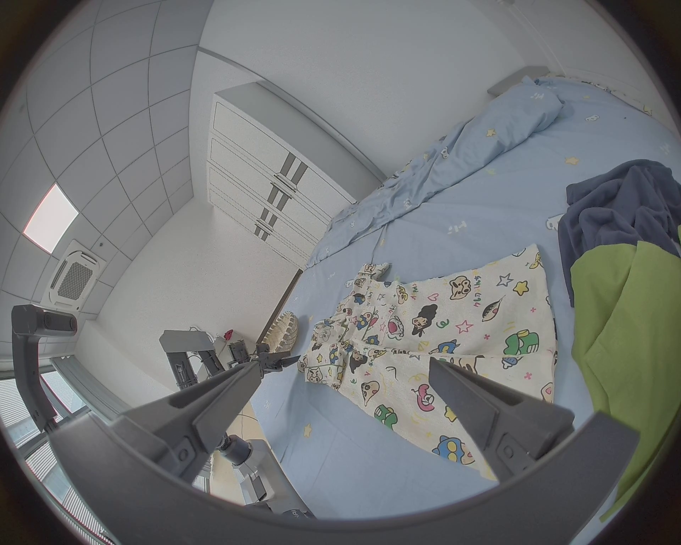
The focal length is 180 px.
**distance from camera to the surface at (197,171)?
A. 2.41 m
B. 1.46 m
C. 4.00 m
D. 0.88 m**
A

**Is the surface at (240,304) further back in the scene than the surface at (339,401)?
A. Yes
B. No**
A

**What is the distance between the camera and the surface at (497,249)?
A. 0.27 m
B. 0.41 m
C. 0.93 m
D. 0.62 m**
A

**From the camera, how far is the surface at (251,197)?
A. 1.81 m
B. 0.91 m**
A

